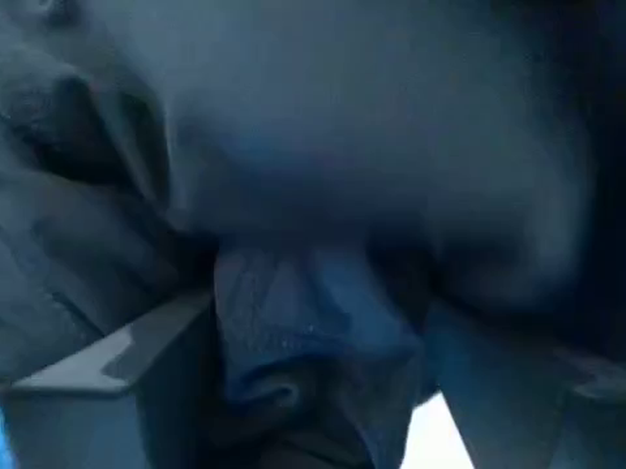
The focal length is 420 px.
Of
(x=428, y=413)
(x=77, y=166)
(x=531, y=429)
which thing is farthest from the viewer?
(x=428, y=413)

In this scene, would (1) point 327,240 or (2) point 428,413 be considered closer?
(1) point 327,240

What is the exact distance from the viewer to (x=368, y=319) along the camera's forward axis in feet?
0.277

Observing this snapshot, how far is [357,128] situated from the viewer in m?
0.077

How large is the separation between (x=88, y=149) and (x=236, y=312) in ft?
0.160

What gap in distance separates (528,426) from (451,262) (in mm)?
33

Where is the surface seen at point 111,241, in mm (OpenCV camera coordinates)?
(-43, 2, 87)

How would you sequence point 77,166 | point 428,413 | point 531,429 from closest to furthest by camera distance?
point 531,429 → point 77,166 → point 428,413

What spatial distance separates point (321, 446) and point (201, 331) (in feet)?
0.115

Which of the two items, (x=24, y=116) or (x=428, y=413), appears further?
(x=428, y=413)

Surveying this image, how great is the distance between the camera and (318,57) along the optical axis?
0.240ft

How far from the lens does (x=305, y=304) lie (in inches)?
3.38

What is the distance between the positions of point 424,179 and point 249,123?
0.034 metres

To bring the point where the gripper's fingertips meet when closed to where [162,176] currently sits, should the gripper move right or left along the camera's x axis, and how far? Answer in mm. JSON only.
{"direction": "left", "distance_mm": 34}

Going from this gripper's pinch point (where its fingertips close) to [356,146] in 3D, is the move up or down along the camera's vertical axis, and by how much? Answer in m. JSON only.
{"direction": "up", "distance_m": 0.034}

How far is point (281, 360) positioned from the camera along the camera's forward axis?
0.280 ft

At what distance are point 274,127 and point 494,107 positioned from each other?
0.038 m

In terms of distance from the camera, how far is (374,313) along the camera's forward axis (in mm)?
85

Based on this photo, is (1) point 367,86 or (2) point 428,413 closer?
(1) point 367,86

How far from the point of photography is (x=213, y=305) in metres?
0.091

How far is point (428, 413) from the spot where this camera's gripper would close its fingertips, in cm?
4.8

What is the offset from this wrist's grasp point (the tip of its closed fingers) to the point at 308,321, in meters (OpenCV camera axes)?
(-0.003, -0.001, -0.025)

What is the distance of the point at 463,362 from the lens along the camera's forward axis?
88 millimetres

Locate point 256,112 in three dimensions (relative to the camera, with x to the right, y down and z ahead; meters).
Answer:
(-0.011, -0.022, 0.077)

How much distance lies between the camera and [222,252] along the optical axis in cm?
9.1

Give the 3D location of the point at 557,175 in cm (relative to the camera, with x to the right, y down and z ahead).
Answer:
(4.3, -1.1, 7.8)

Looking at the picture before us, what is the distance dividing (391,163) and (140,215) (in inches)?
2.14
